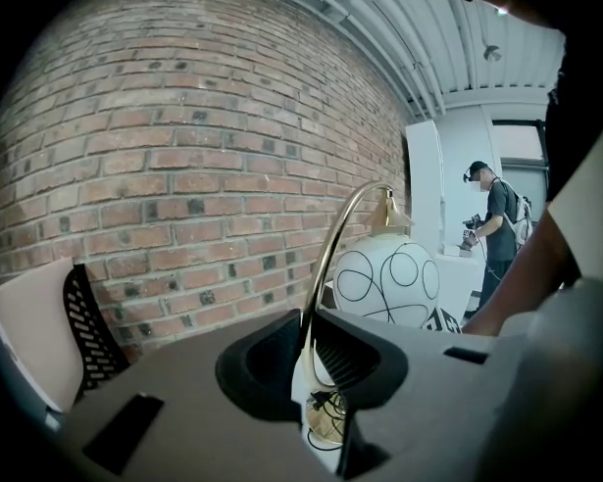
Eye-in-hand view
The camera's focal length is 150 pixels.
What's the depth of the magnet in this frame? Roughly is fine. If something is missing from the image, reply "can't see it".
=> can't see it
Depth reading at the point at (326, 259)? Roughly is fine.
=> Looks like 4 in.
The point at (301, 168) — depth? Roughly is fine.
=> 18 in, roughly.
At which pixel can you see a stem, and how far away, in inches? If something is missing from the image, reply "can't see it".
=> (317, 294), 4 in
